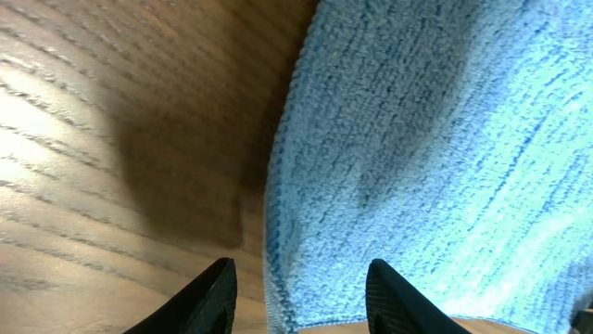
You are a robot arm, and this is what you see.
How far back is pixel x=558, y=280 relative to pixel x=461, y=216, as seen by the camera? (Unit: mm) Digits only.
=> 77
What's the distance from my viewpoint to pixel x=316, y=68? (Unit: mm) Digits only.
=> 87
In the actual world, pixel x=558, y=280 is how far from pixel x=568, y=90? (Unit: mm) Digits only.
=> 164
